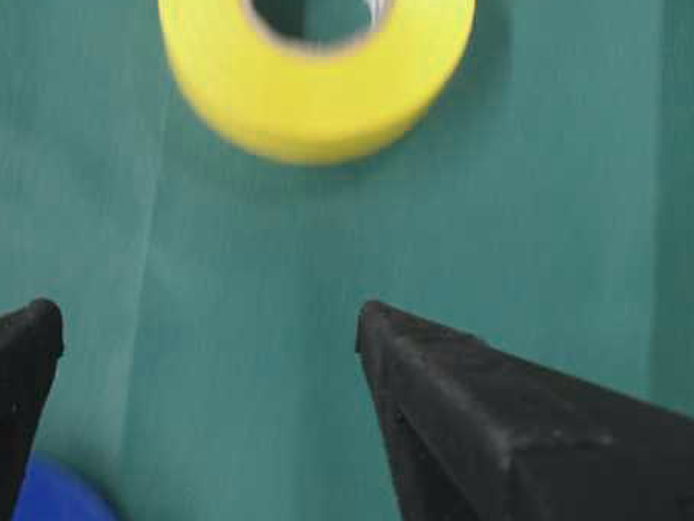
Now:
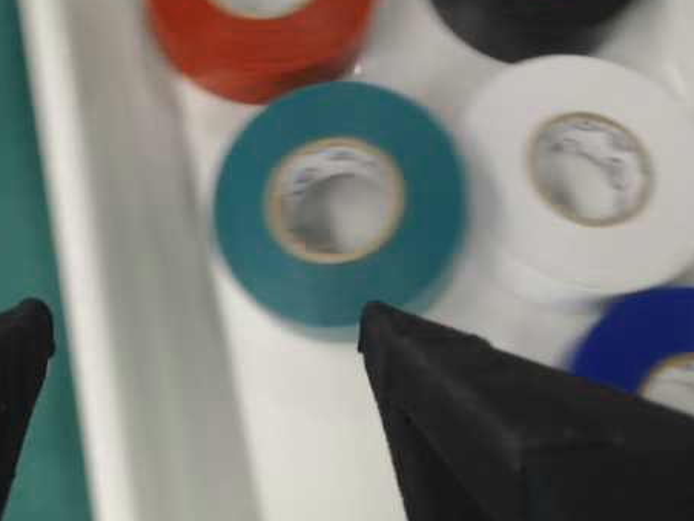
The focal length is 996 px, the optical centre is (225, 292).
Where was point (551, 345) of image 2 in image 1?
out of view
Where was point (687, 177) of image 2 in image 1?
out of view
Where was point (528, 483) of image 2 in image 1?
on the gripper
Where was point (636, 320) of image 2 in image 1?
out of view
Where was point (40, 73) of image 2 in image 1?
out of view
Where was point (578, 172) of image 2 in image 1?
out of view
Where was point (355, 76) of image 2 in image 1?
out of view
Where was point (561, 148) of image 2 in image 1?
out of view
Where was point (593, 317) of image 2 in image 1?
out of view
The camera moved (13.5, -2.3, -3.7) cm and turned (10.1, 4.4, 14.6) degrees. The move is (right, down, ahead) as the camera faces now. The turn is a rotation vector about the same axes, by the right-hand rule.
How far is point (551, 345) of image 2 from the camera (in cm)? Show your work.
Same point in image 1: out of view, so can't triangulate
Depth ≈ 29.0 cm
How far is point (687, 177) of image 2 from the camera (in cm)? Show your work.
Same point in image 1: out of view, so can't triangulate
Depth ≈ 28.8 cm
